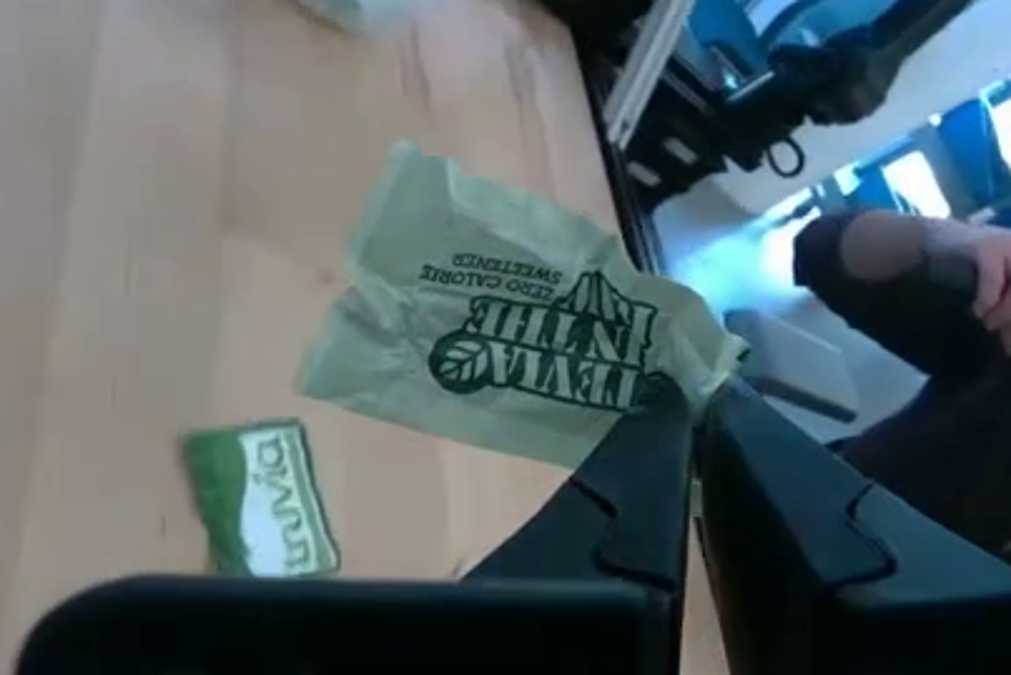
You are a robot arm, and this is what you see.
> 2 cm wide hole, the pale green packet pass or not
Nope.
